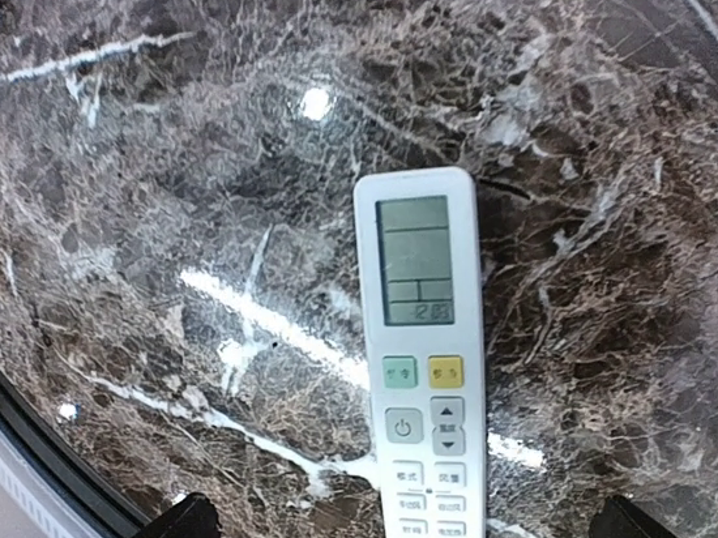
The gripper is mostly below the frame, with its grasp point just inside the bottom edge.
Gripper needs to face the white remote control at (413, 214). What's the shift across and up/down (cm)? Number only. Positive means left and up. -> -0.2, 5.4
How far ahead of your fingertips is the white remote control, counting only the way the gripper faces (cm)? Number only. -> 6.4
